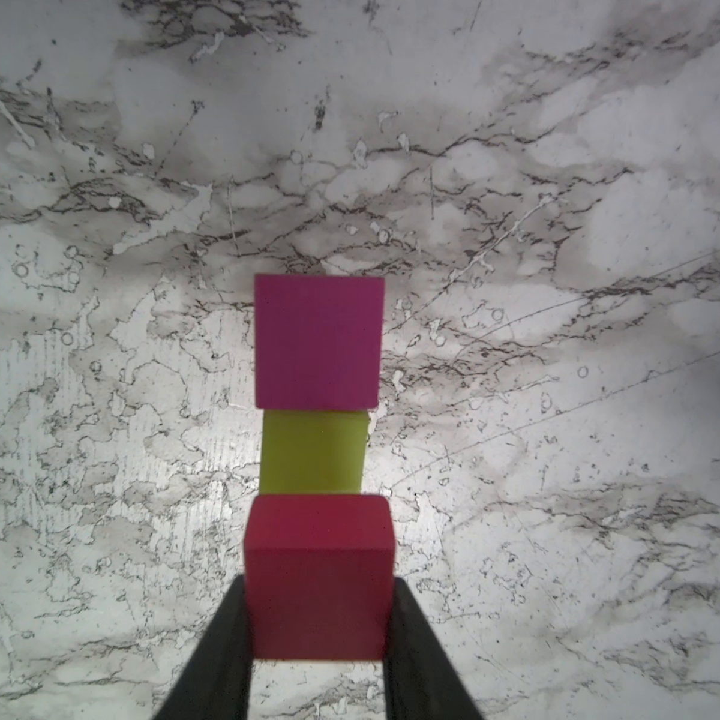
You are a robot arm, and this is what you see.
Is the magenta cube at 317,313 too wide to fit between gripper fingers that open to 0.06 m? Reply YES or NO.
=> NO
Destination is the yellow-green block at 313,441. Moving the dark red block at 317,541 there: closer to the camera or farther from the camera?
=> farther
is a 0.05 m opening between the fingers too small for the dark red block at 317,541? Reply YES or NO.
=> NO
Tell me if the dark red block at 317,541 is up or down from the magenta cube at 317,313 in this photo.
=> down
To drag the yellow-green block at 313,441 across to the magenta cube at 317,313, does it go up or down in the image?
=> up
